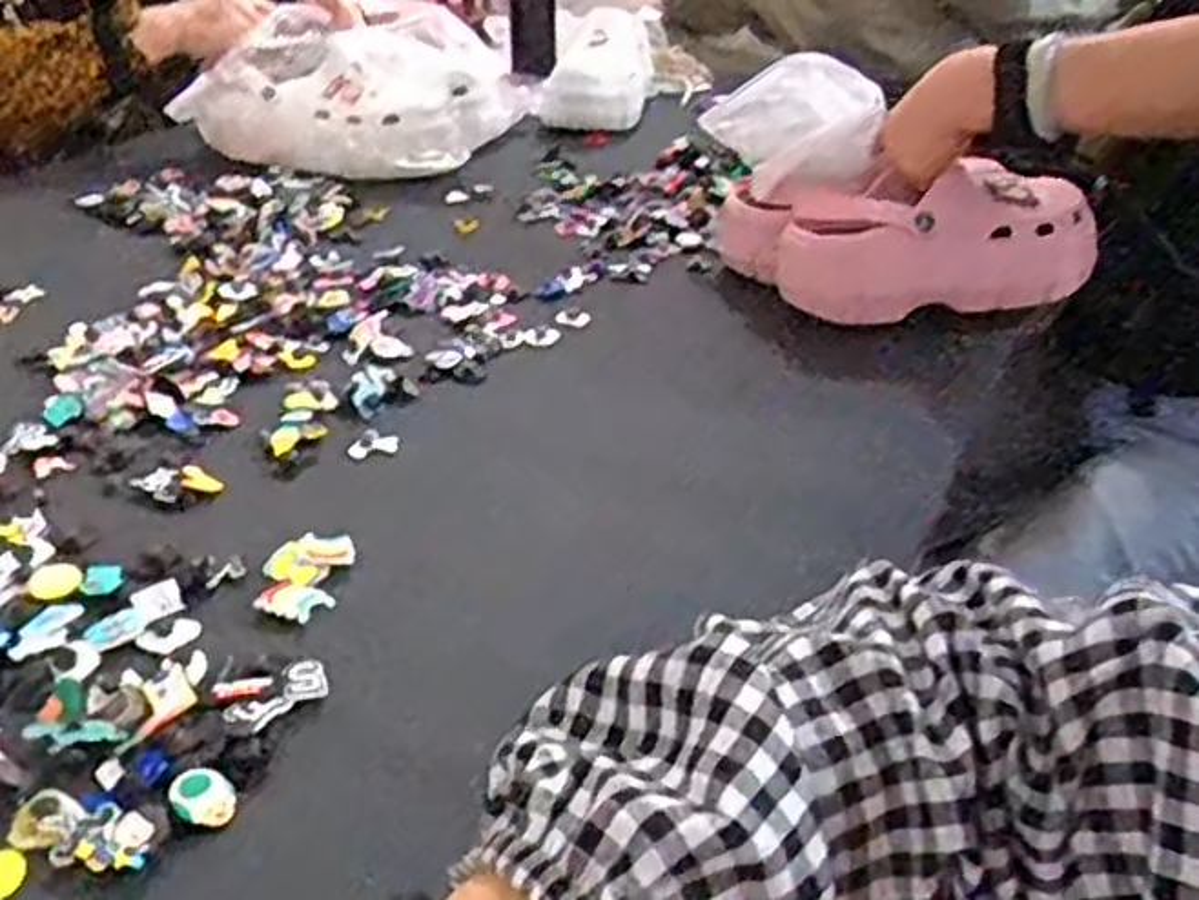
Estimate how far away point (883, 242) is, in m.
0.895
